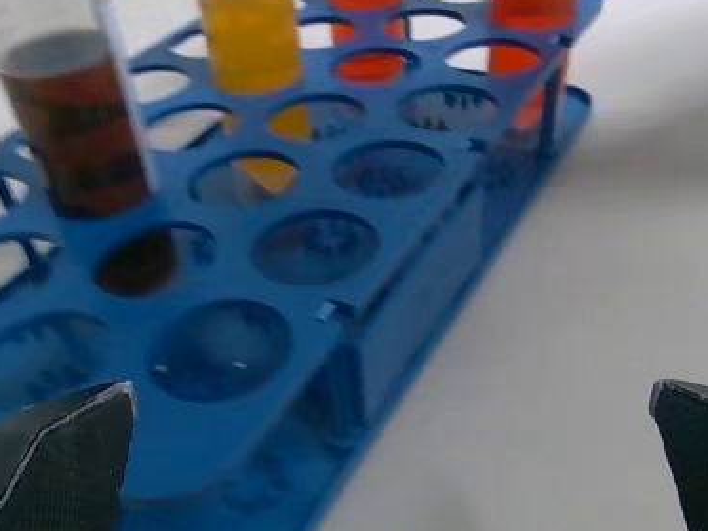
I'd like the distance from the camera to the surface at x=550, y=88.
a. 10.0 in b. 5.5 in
a
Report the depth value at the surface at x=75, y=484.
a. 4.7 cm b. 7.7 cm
b
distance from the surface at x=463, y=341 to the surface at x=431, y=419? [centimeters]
2.9 cm
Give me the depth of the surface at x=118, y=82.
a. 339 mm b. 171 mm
b
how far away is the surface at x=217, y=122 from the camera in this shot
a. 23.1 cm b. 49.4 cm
a
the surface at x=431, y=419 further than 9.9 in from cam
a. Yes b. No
b
